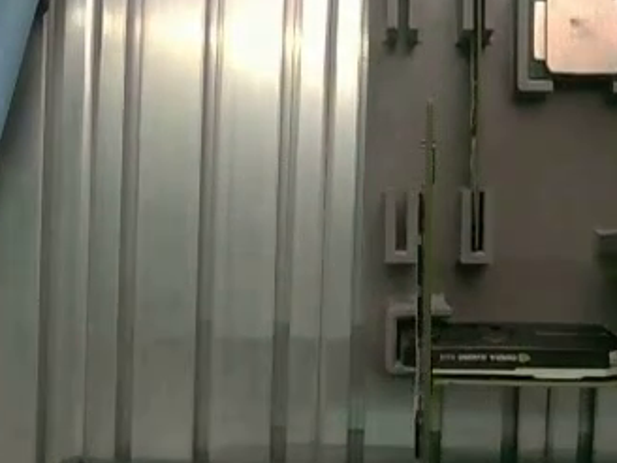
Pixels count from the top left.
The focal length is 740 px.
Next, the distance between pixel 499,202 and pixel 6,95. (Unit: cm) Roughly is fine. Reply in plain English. That's roughly 24 cm.
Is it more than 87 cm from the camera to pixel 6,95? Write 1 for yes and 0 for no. 0
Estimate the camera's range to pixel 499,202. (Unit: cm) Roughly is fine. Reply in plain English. Pixel 499,202 sits about 37 cm away.
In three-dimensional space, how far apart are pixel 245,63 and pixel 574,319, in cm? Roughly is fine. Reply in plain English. It comes to 21 cm.
